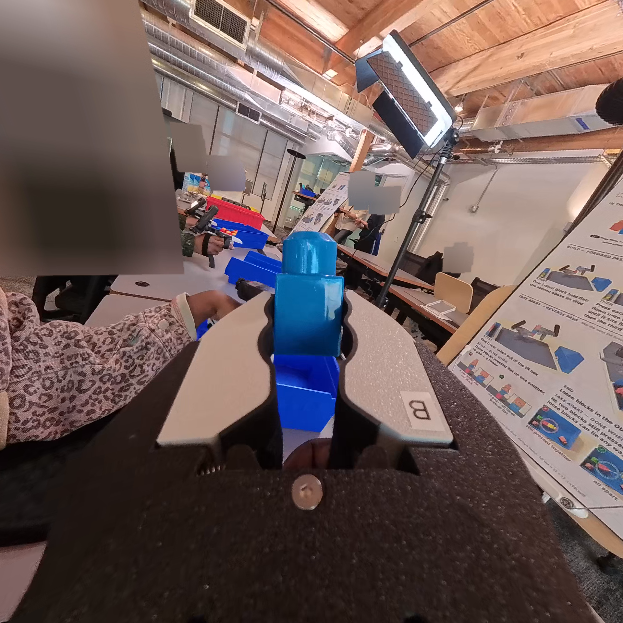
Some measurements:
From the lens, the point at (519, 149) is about 3.72 meters away.
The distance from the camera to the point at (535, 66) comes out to 2.64 meters.
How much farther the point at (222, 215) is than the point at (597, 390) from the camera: 1.49 meters.
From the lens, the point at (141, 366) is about 0.35 meters away.
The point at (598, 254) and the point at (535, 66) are 3.75 meters apart.
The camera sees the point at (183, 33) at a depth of 4.45 meters.
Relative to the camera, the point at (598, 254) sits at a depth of 0.40 meters.
